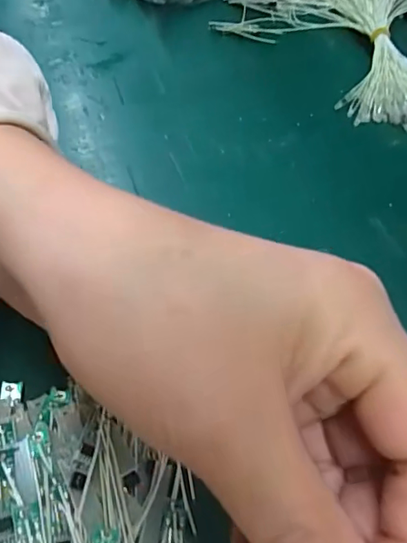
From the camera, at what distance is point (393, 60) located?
1.052 ft

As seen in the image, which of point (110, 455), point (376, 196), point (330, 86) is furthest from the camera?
point (330, 86)

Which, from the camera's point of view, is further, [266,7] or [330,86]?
[266,7]

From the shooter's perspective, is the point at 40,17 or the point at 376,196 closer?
the point at 376,196

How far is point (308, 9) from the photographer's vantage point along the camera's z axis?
365 mm

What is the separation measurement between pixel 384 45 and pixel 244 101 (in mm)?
102

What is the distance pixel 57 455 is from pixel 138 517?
0.036 metres

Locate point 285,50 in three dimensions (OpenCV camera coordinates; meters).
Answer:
(0.058, -0.156, 0.346)

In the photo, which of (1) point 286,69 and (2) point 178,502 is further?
(1) point 286,69

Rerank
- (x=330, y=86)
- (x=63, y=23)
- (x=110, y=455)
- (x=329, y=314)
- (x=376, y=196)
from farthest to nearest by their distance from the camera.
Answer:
(x=63, y=23) > (x=330, y=86) > (x=376, y=196) > (x=110, y=455) > (x=329, y=314)

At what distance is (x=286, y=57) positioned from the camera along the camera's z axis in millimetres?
341

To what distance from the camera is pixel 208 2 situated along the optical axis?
37.8 cm

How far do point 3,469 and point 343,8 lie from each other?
0.361 m

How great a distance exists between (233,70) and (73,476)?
0.274 m

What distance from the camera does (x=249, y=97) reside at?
0.325 metres

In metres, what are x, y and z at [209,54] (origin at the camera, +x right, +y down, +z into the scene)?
(0.005, -0.153, 0.346)

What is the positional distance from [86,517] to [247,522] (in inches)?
3.49

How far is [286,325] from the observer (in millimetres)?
113

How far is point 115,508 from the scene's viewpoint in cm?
17.9

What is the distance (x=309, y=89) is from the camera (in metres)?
0.323

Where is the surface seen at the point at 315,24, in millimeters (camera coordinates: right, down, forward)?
(82, -180, 356)

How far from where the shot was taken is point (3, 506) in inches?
6.59

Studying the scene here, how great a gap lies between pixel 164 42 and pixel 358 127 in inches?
5.97
